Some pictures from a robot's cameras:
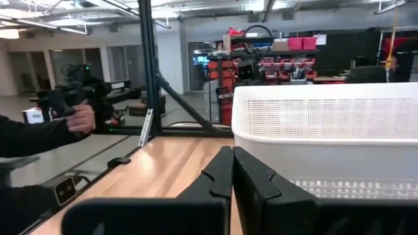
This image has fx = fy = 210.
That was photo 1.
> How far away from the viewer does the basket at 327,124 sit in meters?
Looks like 0.39 m.
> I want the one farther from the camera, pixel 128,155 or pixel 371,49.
That's pixel 371,49.
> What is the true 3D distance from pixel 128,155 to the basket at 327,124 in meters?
I get 0.54 m.
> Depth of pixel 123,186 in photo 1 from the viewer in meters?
Looks like 0.48 m.
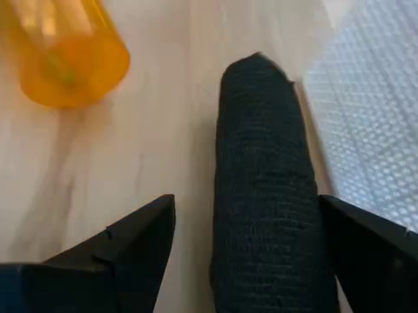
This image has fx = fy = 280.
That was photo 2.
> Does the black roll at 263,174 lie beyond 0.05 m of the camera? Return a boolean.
True
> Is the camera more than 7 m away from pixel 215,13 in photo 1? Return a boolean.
False
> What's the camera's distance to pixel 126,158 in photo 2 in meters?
I'd estimate 0.11 m.
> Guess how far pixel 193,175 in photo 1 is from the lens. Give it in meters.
Roughly 0.52 m from the viewpoint.
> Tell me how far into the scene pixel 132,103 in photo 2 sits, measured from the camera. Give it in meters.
Maybe 0.12 m.
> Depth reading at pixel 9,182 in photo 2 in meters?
Estimated at 0.09 m.
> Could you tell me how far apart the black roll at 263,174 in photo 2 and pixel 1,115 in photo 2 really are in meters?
Around 0.09 m.
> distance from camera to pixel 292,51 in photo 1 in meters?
2.05 m, roughly.
